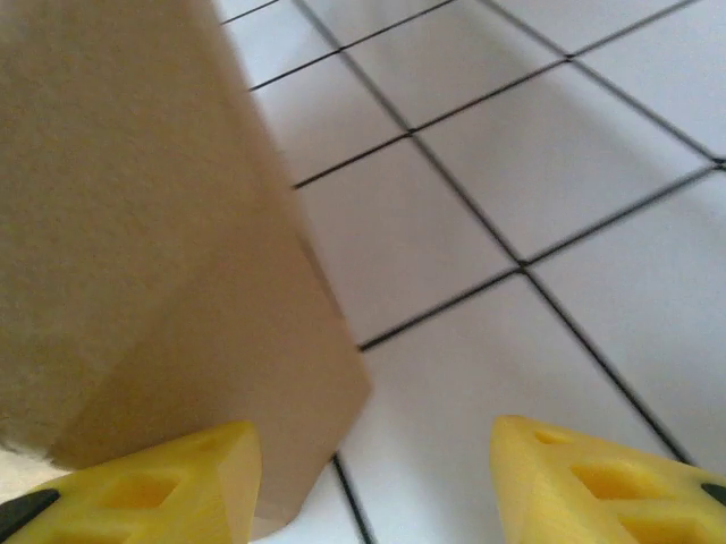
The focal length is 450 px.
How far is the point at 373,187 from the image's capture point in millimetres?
225

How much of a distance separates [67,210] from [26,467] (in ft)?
0.136

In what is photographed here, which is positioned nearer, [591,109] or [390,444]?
[390,444]

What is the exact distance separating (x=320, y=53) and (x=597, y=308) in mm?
237

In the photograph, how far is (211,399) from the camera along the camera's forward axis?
9.2 centimetres

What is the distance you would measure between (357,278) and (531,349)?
7.7cm

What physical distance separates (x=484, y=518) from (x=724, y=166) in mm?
179

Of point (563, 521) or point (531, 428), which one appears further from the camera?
point (531, 428)

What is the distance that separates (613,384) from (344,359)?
95 mm

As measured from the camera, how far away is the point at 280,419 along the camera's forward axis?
0.119 meters

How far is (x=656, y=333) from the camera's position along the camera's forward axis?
0.161 m

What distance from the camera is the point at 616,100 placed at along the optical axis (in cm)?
22.4

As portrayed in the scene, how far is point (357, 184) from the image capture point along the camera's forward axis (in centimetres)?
22.8

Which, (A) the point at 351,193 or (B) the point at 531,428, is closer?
(B) the point at 531,428

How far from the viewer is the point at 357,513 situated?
0.489ft

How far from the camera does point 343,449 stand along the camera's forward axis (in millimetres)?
161

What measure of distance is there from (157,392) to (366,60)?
26.1cm

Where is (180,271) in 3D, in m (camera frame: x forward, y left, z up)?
(0.074, 0.030, 0.001)

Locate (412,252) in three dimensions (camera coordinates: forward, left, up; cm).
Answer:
(20.0, -2.2, 1.1)

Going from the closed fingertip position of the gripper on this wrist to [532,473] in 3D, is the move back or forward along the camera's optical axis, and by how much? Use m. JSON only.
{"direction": "back", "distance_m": 0.022}

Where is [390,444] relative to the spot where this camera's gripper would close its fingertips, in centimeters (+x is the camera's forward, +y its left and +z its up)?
(6.6, -0.8, -2.5)

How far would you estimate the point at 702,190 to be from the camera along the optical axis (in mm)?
188

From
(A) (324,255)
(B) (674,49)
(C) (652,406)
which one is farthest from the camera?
(B) (674,49)

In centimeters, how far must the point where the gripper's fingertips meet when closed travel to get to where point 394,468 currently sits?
6.9

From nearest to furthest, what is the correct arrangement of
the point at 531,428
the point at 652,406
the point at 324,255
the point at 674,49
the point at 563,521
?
the point at 563,521, the point at 531,428, the point at 652,406, the point at 324,255, the point at 674,49

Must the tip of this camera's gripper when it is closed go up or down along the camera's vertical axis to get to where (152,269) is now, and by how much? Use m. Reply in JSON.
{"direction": "up", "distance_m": 0.036}

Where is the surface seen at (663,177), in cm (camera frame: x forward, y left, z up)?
(19.5, -13.2, 4.4)
